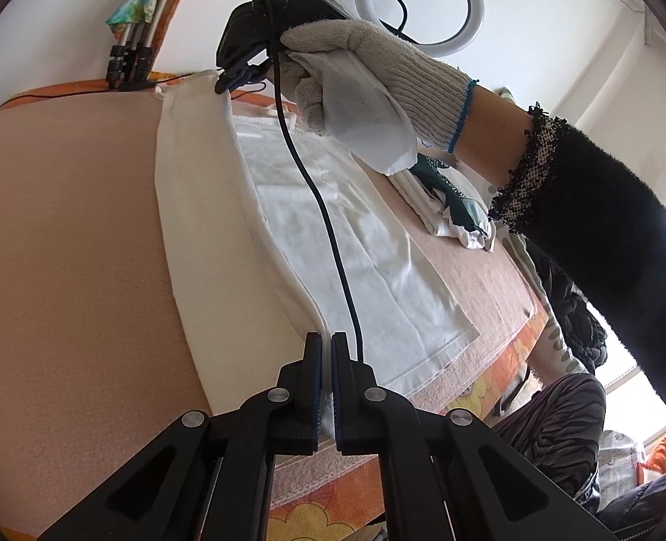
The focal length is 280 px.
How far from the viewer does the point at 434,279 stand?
0.316m

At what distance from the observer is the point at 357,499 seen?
0.129 metres

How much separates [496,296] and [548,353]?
0.437m

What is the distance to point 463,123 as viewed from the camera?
141 millimetres

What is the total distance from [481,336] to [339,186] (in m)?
0.268

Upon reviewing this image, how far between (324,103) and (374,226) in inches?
7.36

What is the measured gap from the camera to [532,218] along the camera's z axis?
0.141 metres

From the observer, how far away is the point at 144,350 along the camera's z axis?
12.6 centimetres

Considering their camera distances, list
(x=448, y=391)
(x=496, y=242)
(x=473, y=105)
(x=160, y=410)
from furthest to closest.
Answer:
(x=496, y=242), (x=448, y=391), (x=473, y=105), (x=160, y=410)

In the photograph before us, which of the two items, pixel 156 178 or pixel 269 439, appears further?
pixel 156 178

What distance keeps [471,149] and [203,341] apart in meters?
0.206

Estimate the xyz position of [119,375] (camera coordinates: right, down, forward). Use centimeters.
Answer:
(-11.6, 5.7, 10.9)

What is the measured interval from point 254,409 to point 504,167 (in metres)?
0.186

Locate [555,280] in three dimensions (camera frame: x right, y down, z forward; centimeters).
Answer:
(73.0, 3.5, 68.6)

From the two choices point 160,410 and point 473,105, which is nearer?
point 160,410

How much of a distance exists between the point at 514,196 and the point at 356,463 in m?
0.198

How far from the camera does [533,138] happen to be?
0.385 feet

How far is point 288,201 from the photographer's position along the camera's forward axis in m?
0.268

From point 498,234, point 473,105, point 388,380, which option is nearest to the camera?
point 473,105

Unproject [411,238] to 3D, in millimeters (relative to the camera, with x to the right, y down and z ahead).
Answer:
(101, -41, 346)

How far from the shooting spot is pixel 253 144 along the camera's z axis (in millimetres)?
317

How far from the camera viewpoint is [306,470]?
12.9cm

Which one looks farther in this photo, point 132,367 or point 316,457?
point 316,457
